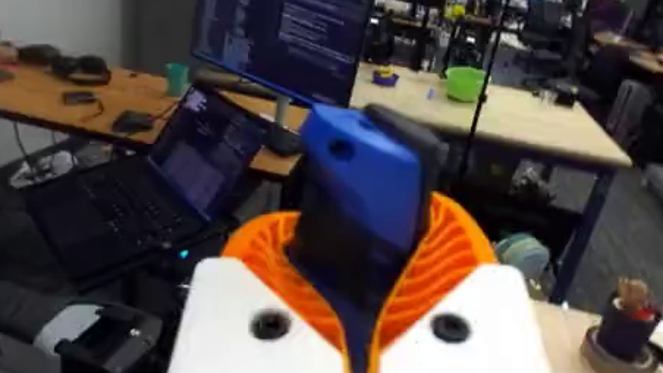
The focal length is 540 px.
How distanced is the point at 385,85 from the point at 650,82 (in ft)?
11.402

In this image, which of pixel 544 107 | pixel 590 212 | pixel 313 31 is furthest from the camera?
pixel 544 107

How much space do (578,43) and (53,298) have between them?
5991mm

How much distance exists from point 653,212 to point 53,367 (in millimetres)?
3908

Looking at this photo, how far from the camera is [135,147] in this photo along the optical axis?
153.0 cm

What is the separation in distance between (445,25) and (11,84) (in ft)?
12.452

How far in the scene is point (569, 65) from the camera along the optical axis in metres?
5.508

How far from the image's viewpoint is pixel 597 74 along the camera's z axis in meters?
5.110

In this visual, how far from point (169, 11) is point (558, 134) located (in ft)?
7.328

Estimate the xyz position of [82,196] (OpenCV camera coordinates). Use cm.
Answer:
(-47.0, 1.8, 102.5)

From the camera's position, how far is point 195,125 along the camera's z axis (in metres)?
1.070

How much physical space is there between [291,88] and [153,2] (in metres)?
1.961

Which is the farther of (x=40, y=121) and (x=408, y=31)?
(x=408, y=31)

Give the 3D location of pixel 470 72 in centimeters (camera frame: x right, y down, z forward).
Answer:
(66.4, -54.6, 255.0)

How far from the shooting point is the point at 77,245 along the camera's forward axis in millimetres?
894

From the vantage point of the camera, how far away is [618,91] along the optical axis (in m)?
4.812

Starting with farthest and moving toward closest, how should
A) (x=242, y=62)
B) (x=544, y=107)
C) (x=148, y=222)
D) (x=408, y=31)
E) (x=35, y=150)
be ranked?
(x=408, y=31) > (x=35, y=150) > (x=544, y=107) > (x=242, y=62) > (x=148, y=222)

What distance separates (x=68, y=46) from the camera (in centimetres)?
295.4

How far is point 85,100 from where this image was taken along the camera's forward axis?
1.745 meters

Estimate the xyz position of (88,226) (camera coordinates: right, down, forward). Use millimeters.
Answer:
(-422, 70, 944)

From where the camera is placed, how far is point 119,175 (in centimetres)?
109.4

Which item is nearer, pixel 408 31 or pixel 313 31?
pixel 313 31

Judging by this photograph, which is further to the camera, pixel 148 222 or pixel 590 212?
pixel 590 212
